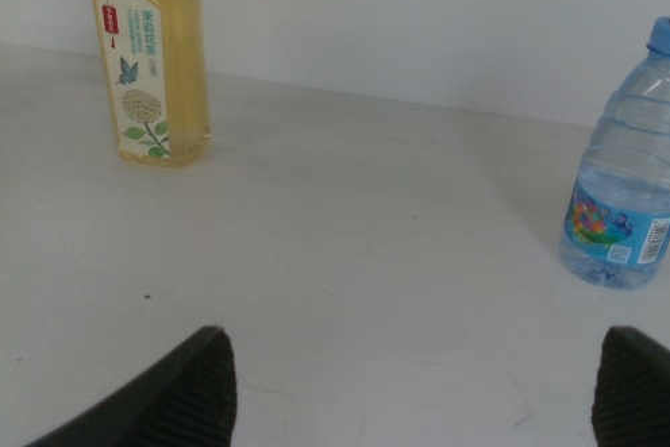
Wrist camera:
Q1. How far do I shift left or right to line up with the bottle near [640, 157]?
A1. Right by 139 millimetres

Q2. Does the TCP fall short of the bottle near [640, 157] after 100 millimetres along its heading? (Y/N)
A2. Y

